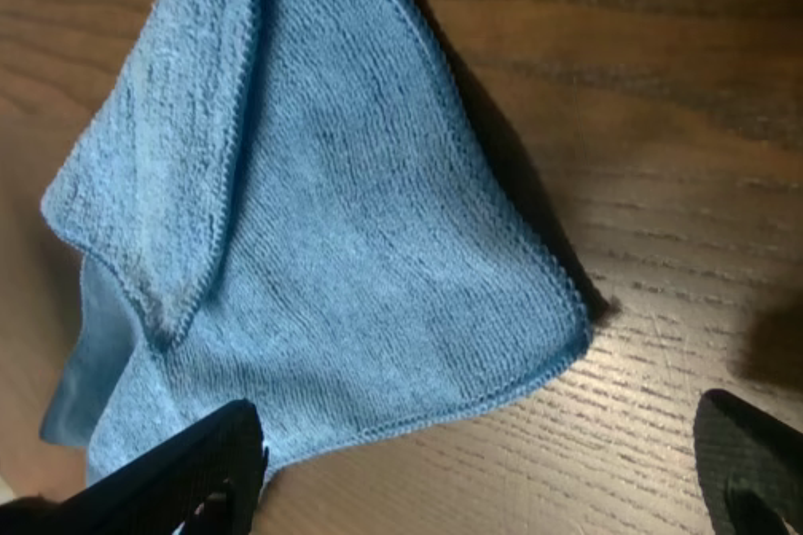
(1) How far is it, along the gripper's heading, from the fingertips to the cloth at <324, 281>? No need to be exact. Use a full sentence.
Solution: Counting only the direction the gripper points, the cloth at <324, 281> is ahead of the jaw tips by 7 cm.
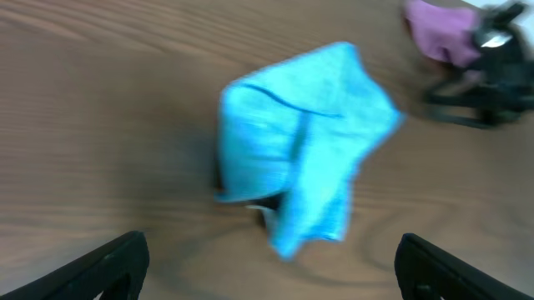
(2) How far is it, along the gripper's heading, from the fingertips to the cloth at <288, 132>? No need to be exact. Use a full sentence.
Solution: Counting only the direction the gripper points, the cloth at <288, 132> is ahead of the jaw tips by 22 cm.
